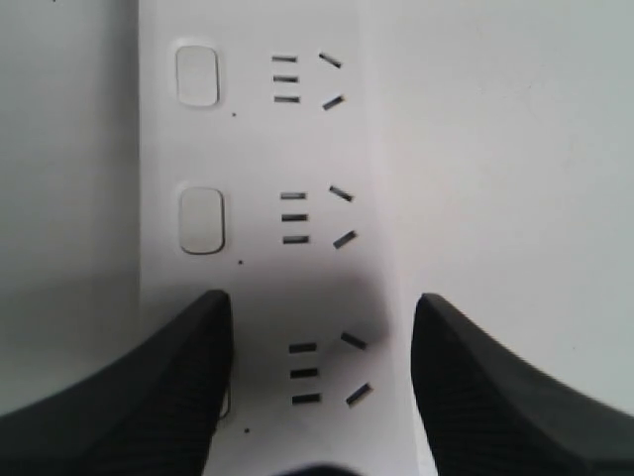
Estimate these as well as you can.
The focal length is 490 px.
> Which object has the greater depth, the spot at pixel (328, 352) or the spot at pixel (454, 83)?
spot at pixel (454, 83)
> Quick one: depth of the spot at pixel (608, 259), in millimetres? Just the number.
187
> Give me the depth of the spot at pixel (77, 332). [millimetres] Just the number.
138
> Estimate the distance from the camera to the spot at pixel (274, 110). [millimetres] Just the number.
133
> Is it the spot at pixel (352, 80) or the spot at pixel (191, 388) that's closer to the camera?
spot at pixel (191, 388)
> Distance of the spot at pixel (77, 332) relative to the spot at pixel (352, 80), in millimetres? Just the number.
105
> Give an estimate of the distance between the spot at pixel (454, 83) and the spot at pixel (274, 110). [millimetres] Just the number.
81
